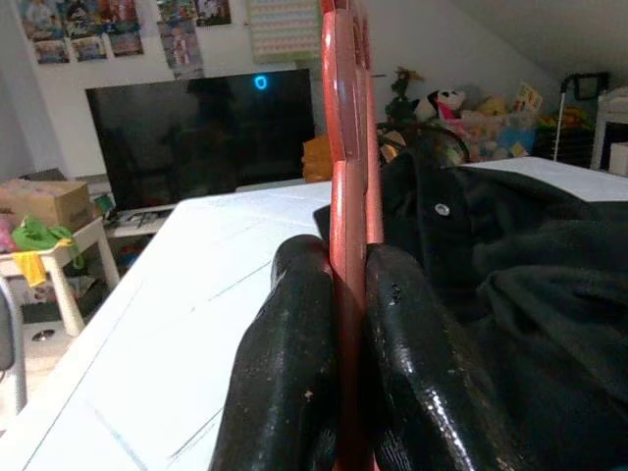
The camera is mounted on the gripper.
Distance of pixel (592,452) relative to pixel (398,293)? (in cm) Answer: 17.1 centimetres.
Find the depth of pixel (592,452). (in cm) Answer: 17.3 centimetres.
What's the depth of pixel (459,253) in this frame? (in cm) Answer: 30.0 centimetres.
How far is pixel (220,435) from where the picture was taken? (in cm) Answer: 5.9 centimetres.
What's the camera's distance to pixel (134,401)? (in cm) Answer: 25.9 centimetres.
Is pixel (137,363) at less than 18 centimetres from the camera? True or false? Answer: False.
